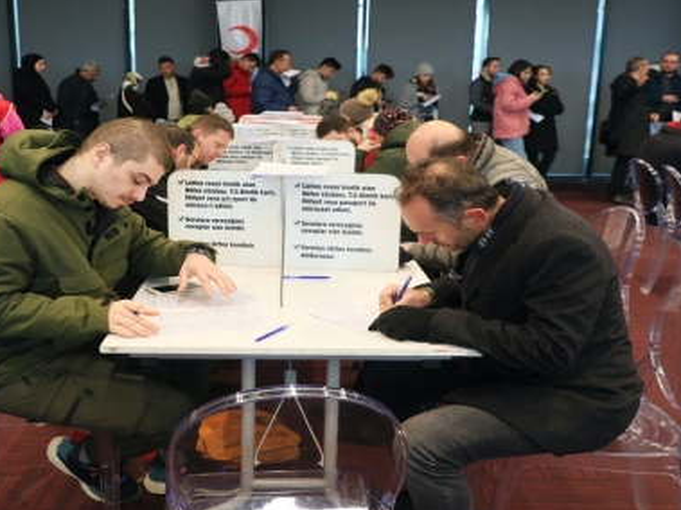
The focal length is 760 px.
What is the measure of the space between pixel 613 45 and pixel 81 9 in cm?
615

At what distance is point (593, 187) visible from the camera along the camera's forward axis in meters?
8.88

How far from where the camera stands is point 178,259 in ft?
6.96

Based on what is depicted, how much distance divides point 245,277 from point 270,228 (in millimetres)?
167

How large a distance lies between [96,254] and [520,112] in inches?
258

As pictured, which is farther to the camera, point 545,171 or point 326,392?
point 545,171

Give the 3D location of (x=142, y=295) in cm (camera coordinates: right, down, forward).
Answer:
(-53, 11, 199)

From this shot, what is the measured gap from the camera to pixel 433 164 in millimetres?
1684

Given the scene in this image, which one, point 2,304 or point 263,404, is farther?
point 2,304

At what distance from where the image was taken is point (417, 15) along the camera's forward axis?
8.84 meters

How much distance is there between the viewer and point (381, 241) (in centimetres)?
223

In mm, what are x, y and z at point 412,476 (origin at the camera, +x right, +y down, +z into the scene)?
(150, 470, 1632)

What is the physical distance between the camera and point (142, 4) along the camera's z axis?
8.65 metres

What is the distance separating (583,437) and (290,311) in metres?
0.71

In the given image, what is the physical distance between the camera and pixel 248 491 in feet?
4.76

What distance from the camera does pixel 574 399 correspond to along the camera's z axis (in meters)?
1.68

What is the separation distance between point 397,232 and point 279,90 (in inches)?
227

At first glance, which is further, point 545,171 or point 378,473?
point 545,171

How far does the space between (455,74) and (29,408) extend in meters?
8.01

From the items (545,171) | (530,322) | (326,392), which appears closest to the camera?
(326,392)

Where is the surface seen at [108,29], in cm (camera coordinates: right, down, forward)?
(-271, -264, 869)

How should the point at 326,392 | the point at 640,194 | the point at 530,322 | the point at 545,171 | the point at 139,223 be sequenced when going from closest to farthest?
1. the point at 326,392
2. the point at 530,322
3. the point at 139,223
4. the point at 640,194
5. the point at 545,171

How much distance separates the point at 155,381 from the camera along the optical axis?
1.90 metres
